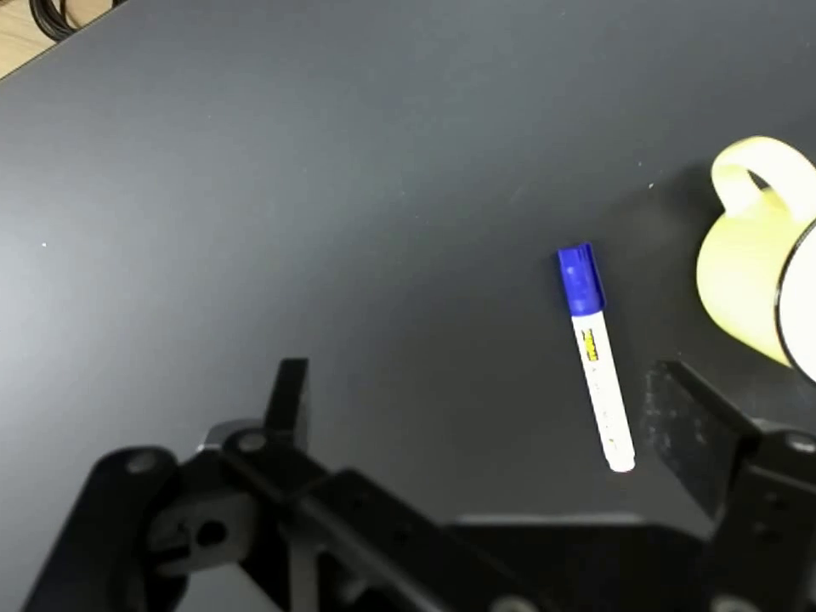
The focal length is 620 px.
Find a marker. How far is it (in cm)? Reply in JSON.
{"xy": [598, 361], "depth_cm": 33.8}
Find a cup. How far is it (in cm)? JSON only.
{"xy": [808, 280], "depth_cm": 25.0}
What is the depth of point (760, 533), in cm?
8.5
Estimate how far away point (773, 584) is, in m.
0.07
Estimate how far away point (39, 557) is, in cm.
39.8
